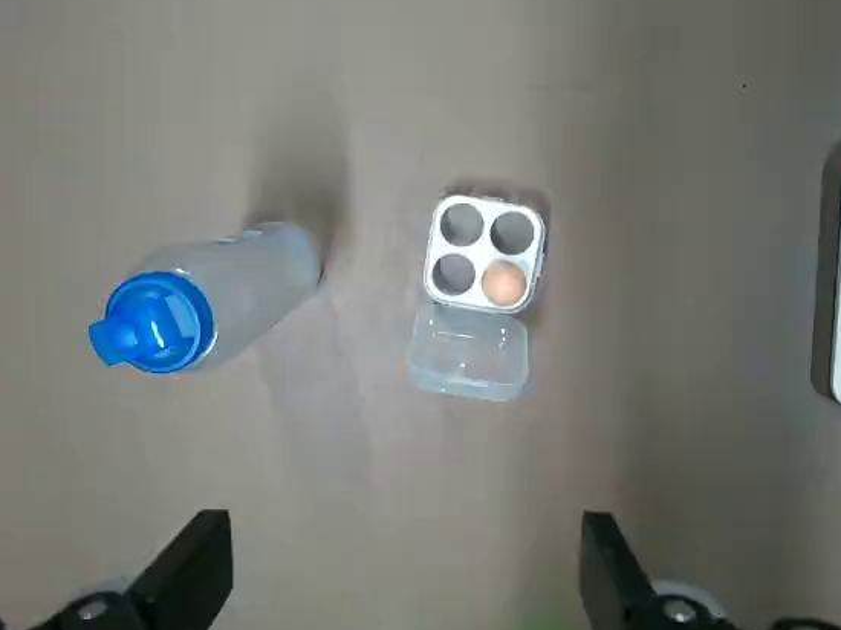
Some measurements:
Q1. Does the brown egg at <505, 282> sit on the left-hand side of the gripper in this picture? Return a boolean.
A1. False

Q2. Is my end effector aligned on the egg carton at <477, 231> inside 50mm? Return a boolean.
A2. False

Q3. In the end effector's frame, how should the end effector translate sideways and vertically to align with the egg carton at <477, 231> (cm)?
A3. Right by 3.5cm, up by 8.9cm

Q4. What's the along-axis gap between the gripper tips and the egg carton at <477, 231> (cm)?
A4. 42.1cm

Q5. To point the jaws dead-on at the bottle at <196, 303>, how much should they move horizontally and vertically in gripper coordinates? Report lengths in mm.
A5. Left by 146mm, up by 39mm

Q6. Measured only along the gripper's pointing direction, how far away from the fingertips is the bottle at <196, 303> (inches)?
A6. 8.3in

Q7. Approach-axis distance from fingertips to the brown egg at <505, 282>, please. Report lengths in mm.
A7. 396mm

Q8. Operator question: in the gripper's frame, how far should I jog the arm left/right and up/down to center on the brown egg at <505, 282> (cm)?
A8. Right by 6.0cm, up by 4.3cm

